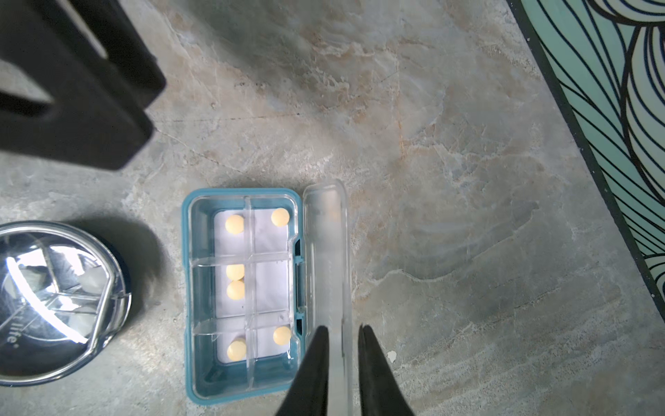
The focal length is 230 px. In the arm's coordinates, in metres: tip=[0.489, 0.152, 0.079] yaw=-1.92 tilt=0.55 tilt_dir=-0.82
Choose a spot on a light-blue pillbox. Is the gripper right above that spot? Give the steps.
Light-blue pillbox: pixel (244, 288)
Going straight down, the gripper lands at: (311, 283)
Gap right in the image ≈ -0.045 m
Gap up in the image ≈ 0.003 m
Image right, in the arm's axes = (cos(yaw), sin(yaw)) = (cos(-1.92), sin(-1.92)) = (-0.342, -0.940)
Image up, in the arm's axes = (-sin(yaw), cos(yaw)) = (0.940, -0.342)
Move = gap right × image right + gap up × image up = -0.045 × (-0.342, -0.940) + 0.003 × (0.940, -0.342) = (0.018, 0.041) m
Target = tip + move = (0.489, 0.152) + (0.018, 0.041) = (0.507, 0.193) m
Length of the move = √(0.018² + 0.041²) = 0.045 m
Lined up (within 0.02 m)? 0.045 ≥ 0.02, so no
